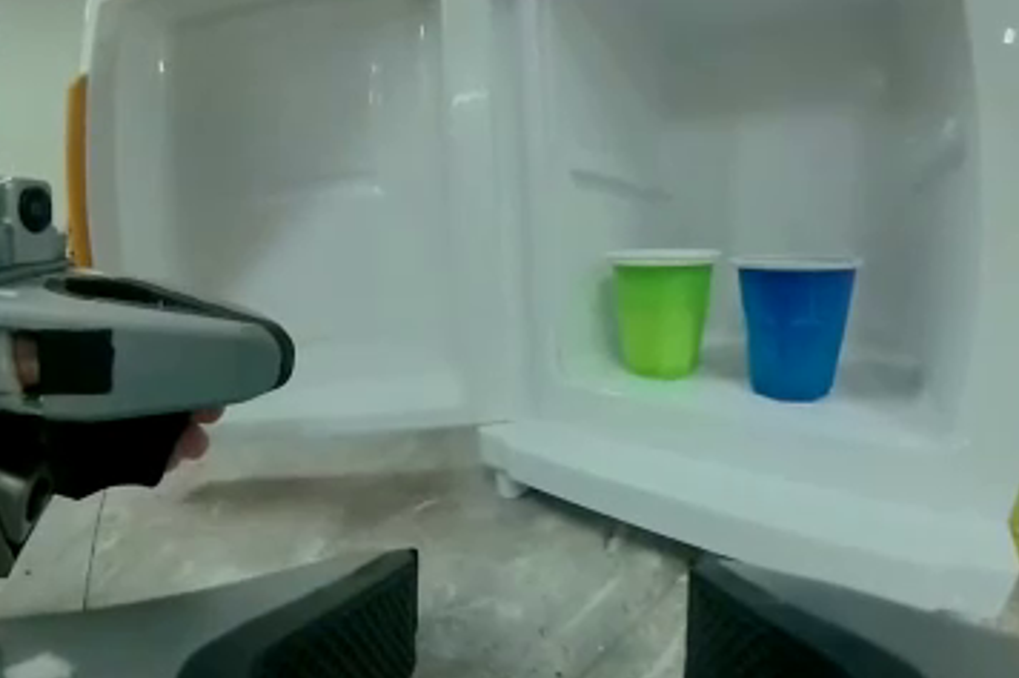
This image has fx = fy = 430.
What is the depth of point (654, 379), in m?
0.280
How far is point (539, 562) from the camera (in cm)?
22.6
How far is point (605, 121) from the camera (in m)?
0.303
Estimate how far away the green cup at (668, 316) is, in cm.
27.6
